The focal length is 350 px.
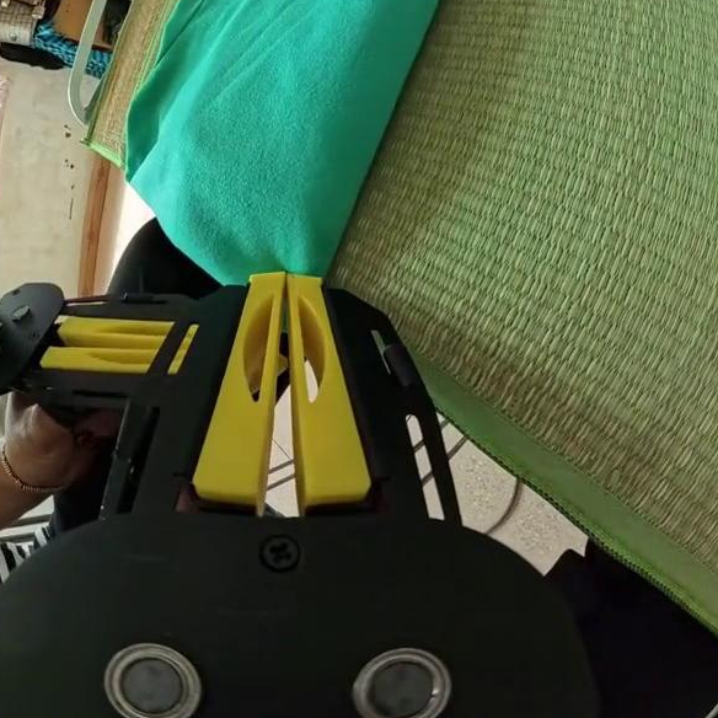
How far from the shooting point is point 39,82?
4.096ft

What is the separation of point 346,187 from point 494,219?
0.267 feet

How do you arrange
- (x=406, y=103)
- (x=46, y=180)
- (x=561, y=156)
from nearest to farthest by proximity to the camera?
(x=561, y=156), (x=406, y=103), (x=46, y=180)

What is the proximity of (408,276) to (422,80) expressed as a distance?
117mm

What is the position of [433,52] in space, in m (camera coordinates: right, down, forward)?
(0.055, -0.173, 0.150)

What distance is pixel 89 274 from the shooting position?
253.7 centimetres

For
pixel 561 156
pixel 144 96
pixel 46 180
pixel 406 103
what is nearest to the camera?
pixel 561 156

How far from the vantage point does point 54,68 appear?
119.0 centimetres

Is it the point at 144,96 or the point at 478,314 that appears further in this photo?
the point at 144,96

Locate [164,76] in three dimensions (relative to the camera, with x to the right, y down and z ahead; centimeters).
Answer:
(-19.2, -28.7, 23.5)

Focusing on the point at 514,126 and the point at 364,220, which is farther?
the point at 364,220

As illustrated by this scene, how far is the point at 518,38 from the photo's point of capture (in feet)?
0.40

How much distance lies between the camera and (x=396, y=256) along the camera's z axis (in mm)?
184

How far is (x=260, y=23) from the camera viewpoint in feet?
0.55

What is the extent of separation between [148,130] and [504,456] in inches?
16.44

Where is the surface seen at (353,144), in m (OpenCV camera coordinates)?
(0.001, -0.115, 0.165)

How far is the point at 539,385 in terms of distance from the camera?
149mm

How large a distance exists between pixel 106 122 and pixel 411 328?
79.4cm

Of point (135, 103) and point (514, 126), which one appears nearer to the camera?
point (514, 126)

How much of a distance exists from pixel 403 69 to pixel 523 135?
8.0cm

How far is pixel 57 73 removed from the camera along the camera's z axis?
129.8cm

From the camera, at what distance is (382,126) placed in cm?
16.7

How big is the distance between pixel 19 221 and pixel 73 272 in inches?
28.78
